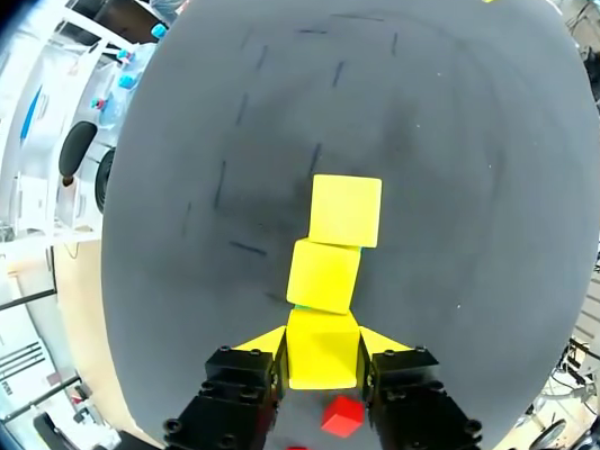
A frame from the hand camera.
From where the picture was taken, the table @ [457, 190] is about 165 millimeters away.
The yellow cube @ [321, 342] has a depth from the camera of 90 millimeters.
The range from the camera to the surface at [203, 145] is 220 millimeters.
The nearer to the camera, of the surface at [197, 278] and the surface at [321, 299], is the surface at [321, 299].
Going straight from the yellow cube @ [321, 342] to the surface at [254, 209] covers 141 millimeters.
